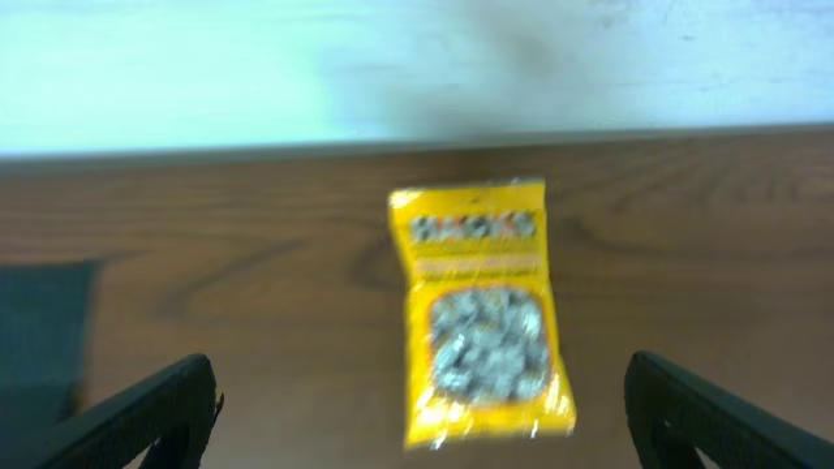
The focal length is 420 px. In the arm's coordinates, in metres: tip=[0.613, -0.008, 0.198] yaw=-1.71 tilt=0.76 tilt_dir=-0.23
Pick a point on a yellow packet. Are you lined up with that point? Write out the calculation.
Yellow packet: pixel (488, 386)
Going straight down, the gripper lands at: (388, 381)
Gap right in the image ≈ 0.063 m
Gap up in the image ≈ -0.002 m
Image right, in the arm's axes = (cos(yaw), sin(yaw)) = (cos(-1.71), sin(-1.71)) = (-0.139, -0.990)
Image up, in the arm's axes = (-sin(yaw), cos(yaw)) = (0.990, -0.139)
Move = gap right × image right + gap up × image up = 0.063 × (-0.139, -0.990) + (-0.002) × (0.990, -0.139) = (-0.011, -0.062) m
New position = tip + move = (0.613, -0.008) + (-0.011, -0.062) = (0.602, -0.070) m
Distance to move = √((-0.011)² + (-0.062)²) = 0.063 m
Lined up (within 0.02 m)? 0.063 ≥ 0.02, so no
